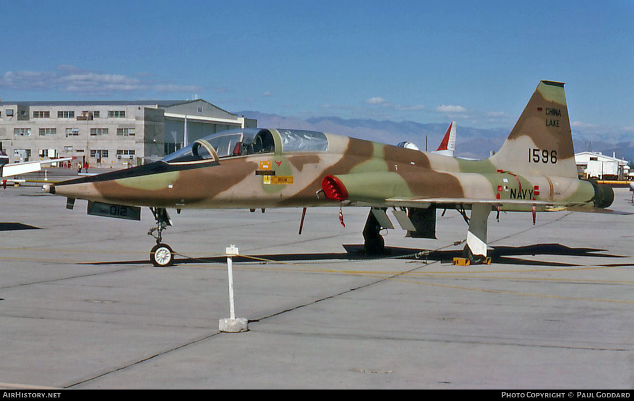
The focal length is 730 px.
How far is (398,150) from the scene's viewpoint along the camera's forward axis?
15.9m

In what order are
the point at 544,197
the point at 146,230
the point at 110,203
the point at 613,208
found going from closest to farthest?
the point at 110,203, the point at 544,197, the point at 146,230, the point at 613,208

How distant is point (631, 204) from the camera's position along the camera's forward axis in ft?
146

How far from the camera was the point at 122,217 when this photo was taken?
13.5 m

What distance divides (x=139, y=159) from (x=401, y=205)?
50.2 m

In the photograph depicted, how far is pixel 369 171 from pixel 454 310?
5.71 meters

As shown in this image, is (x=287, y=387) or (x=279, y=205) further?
(x=279, y=205)

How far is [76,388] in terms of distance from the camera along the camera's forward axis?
6066 millimetres

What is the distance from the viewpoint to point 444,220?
93.6 feet

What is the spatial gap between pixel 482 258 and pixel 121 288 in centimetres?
754

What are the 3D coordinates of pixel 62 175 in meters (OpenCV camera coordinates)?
(-27.32, -2.73, 78.25)

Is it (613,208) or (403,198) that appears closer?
(403,198)

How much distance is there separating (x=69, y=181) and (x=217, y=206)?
109 inches

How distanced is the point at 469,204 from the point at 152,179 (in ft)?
20.8

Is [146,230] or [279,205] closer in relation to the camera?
[279,205]

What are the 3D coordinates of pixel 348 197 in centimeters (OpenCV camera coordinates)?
(61, -6, 1418)

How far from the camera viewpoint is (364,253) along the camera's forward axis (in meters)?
17.0

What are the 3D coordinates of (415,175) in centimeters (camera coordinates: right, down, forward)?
(207, -53, 1536)

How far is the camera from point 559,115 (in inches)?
688

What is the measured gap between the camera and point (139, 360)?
703 cm

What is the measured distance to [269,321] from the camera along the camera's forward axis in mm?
9070

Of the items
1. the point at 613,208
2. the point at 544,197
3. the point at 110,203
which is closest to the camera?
the point at 110,203

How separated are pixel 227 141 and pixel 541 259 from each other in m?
7.67
